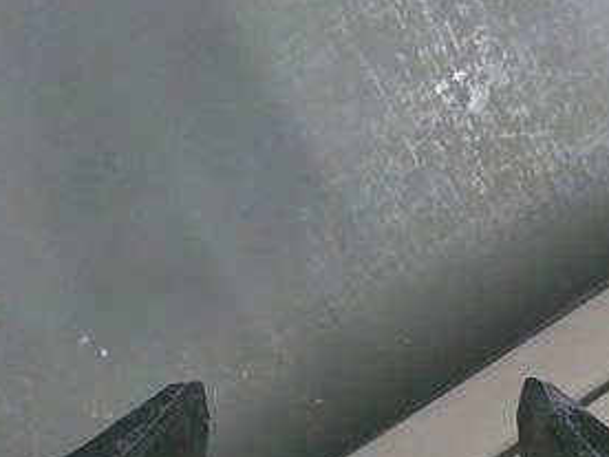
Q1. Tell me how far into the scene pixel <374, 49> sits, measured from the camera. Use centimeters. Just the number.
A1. 19.8

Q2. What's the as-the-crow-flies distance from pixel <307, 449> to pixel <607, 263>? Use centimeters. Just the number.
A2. 9.3

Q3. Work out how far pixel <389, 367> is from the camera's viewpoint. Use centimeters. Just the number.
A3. 21.4

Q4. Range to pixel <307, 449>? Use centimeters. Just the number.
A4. 21.3

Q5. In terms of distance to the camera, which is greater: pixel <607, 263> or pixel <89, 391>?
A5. pixel <607, 263>

